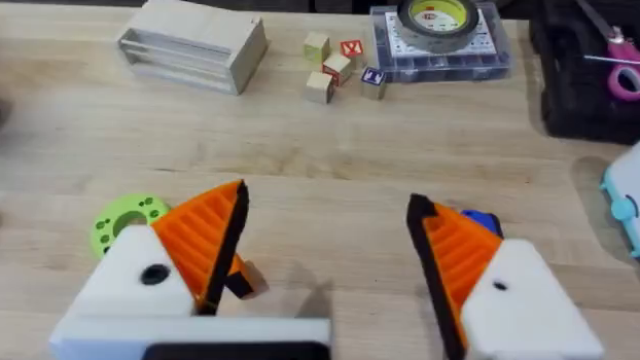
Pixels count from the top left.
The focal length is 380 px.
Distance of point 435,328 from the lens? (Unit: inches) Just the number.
15.2
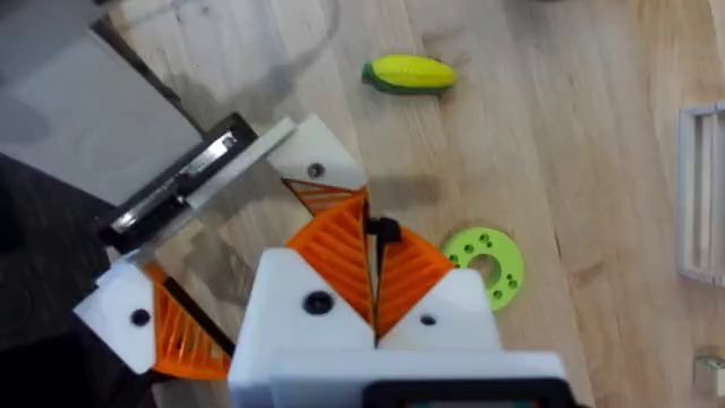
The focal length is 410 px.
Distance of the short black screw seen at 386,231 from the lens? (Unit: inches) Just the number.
7.1
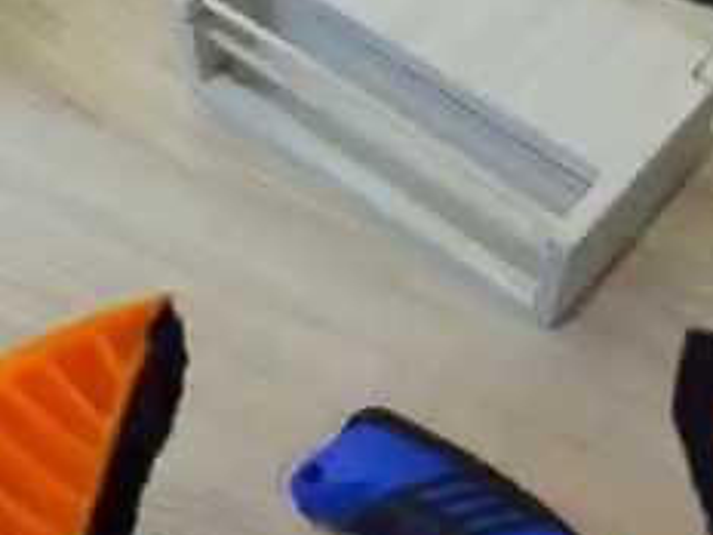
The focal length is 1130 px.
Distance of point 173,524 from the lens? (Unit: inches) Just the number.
14.7
